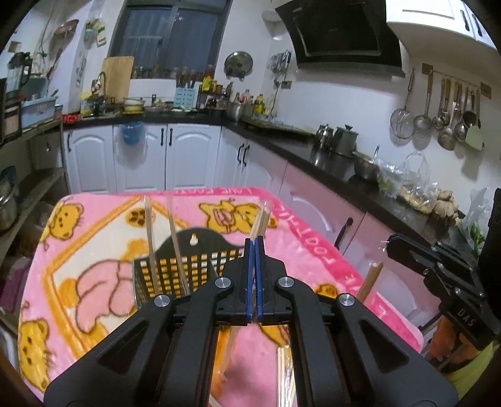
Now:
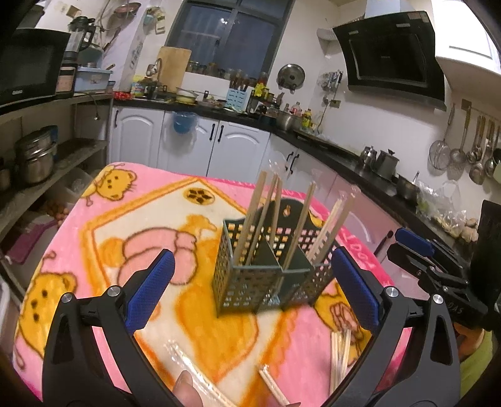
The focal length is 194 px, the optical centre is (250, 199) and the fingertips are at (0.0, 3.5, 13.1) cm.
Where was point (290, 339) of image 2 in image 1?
[231, 358]
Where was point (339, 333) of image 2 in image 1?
[286, 348]
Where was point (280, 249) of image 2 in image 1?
[203, 272]
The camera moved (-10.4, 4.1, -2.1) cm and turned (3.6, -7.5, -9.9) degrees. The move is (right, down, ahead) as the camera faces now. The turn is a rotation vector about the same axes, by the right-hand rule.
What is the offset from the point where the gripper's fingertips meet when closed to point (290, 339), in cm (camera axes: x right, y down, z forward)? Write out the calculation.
Same point in image 1: (231, 358)
Lens distortion: too large to triangulate
Depth ~ 22.5 cm
Right of the camera ~ 5.9 cm
Down from the camera ~ 20.7 cm
Offset = (right, down, depth) - fingertips = (5.9, 20.7, 22.5) - (0.0, 3.5, 13.1) = (5.9, 17.2, 9.4) cm
If I closed now, would that point be between the fingertips? no
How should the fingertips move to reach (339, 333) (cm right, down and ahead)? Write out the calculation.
Same point in image 1: (286, 348)
Lens distortion: too large to triangulate
Depth ~ 24.2 cm
Right of the camera ~ 15.0 cm
Down from the camera ~ 22.8 cm
Offset = (right, down, depth) - fingertips = (15.0, 22.8, 24.2) - (0.0, 3.5, 13.1) = (15.0, 19.3, 11.1) cm
If I closed now, would that point be between the fingertips? no
